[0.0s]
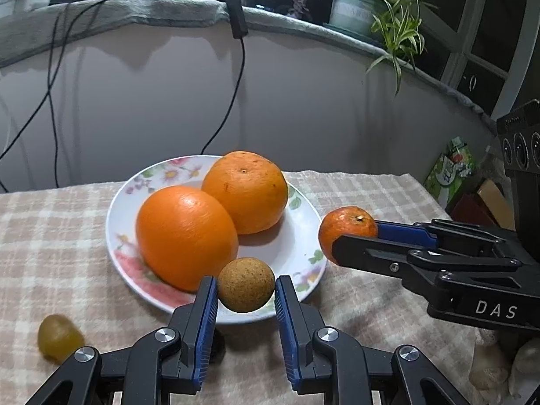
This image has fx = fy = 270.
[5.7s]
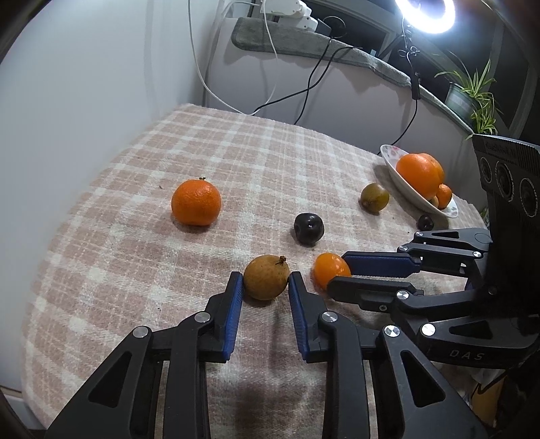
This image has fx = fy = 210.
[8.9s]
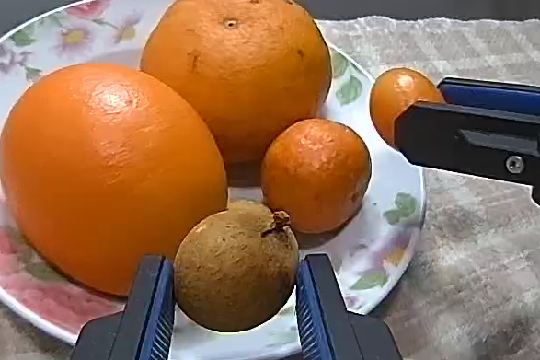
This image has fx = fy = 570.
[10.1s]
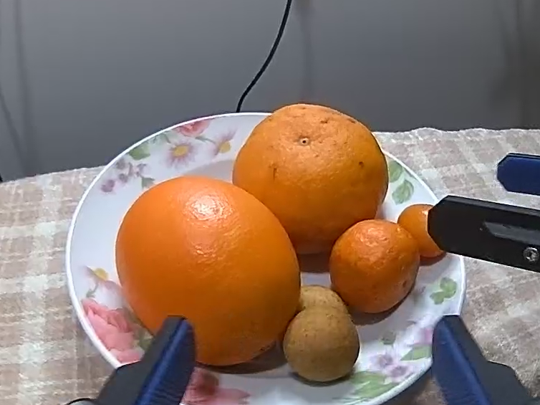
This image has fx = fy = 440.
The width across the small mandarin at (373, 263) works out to 38 mm.
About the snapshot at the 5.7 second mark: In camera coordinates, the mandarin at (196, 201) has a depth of 134 mm.
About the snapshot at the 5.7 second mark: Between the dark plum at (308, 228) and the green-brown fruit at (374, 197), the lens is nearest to the dark plum.
